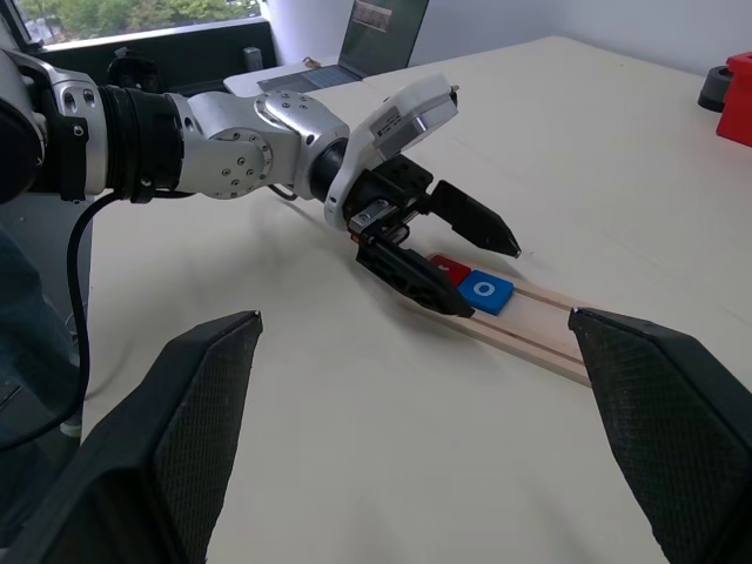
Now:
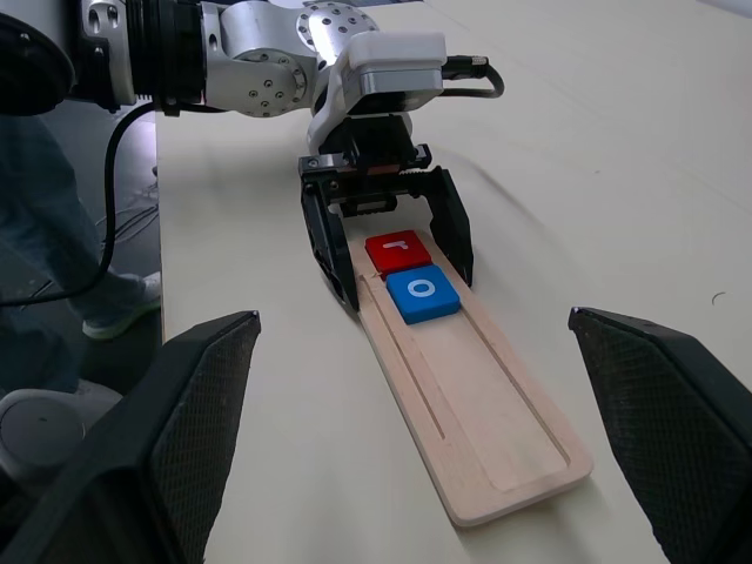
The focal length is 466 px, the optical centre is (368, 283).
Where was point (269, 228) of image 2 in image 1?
hidden
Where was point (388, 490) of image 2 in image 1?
out of view
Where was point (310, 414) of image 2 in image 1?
out of view
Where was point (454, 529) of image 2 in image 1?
out of view
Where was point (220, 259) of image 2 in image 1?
hidden
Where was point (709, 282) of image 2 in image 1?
hidden
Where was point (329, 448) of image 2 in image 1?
out of view
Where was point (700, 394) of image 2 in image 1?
on the gripper
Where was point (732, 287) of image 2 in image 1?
hidden
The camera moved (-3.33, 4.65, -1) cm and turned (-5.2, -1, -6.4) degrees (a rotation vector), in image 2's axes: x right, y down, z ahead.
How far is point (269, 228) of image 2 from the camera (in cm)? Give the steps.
Same point in image 1: hidden, so can't triangulate
Depth by eye ≈ 30.3 cm
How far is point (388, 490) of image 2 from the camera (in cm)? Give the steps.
Same point in image 1: out of view, so can't triangulate
Depth by eye ≈ 18.5 cm
